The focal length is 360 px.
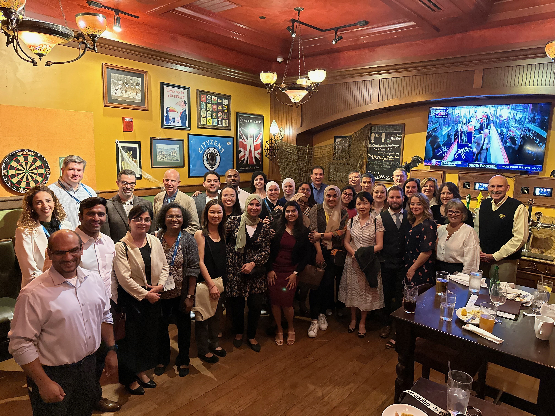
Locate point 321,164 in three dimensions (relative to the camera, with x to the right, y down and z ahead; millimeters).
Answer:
(886, -872, 7156)

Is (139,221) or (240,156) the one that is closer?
(139,221)

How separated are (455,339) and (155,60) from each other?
5.48 metres

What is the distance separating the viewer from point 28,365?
171 cm

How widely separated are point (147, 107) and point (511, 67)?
531 cm

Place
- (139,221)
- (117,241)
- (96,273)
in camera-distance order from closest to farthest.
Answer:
1. (96,273)
2. (139,221)
3. (117,241)

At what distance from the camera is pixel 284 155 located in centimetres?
740

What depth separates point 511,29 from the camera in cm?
490

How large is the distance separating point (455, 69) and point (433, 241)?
3.38 metres

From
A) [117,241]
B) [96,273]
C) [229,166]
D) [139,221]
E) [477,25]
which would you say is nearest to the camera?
[96,273]

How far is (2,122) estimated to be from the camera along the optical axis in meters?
4.04

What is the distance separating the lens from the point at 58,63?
172 inches

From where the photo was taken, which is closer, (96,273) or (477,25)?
(96,273)

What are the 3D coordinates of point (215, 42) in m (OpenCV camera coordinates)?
(-1.09, -2.89, 6.20)

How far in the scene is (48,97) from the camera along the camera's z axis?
4461 mm

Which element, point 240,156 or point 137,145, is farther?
point 240,156

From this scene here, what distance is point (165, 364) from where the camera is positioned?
3135 millimetres

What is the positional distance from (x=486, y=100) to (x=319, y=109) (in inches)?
112

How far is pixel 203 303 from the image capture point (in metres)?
3.17

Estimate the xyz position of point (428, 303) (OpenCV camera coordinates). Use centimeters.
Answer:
(111, 71, 264)

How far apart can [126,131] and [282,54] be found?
3.40 meters

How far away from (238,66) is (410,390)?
6.33 meters

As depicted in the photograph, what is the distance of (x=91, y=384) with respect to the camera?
1.98 m
